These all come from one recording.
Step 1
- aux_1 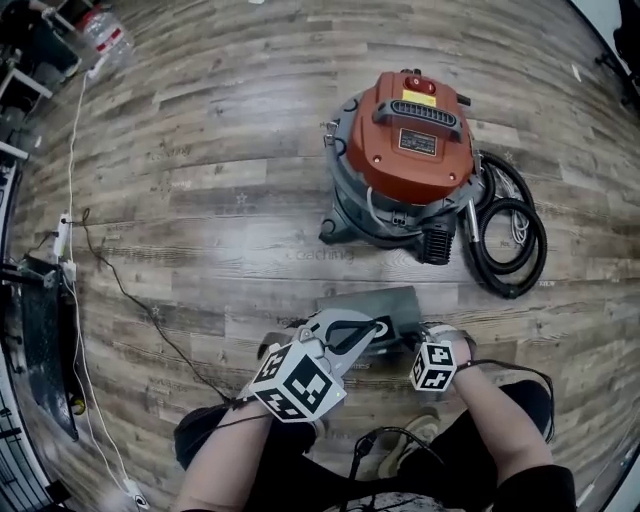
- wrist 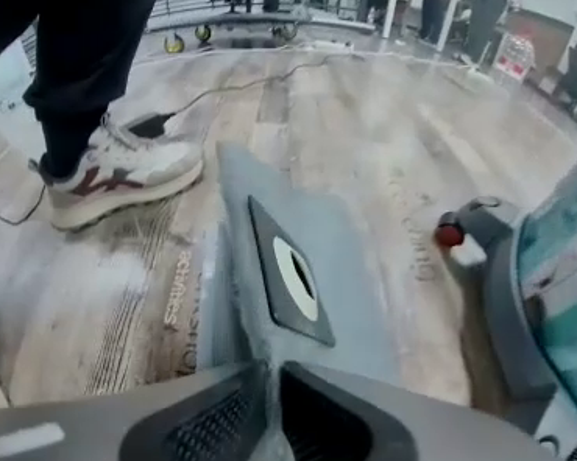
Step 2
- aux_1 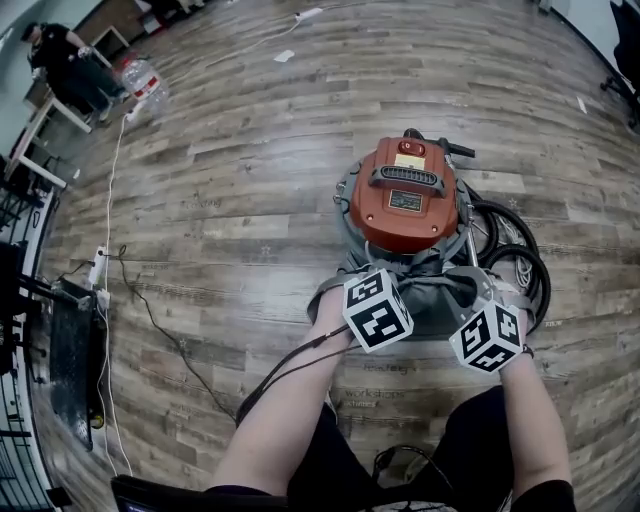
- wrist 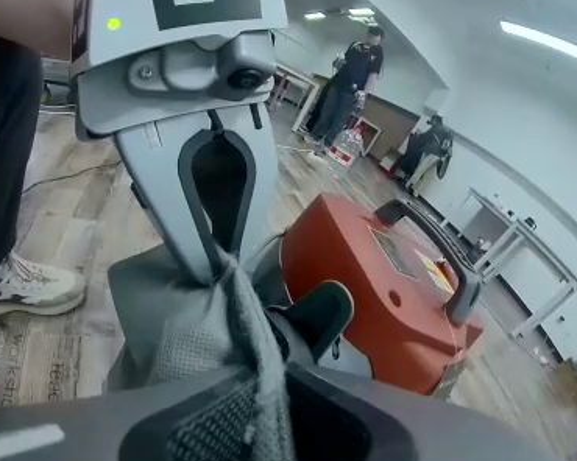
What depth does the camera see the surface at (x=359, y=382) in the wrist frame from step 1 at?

The camera is 8.1 cm from the surface at (x=359, y=382) in the wrist frame from step 1.

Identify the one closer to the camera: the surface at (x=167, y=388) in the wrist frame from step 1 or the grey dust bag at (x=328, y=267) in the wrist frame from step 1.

The surface at (x=167, y=388) in the wrist frame from step 1.

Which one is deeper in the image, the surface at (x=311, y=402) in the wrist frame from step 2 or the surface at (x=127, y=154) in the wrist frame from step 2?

The surface at (x=127, y=154) in the wrist frame from step 2 sits farther back.

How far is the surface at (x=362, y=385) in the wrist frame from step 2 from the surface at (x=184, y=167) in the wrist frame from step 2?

Somewhere around 13.3 cm.

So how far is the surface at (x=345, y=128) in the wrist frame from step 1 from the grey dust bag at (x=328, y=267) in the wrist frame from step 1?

It comes to 41.0 cm.

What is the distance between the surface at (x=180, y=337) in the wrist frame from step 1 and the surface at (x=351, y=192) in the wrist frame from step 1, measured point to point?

Roughly 33.8 cm.

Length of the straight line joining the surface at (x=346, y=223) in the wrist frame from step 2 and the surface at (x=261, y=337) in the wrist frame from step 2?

Roughly 12.0 cm in a straight line.

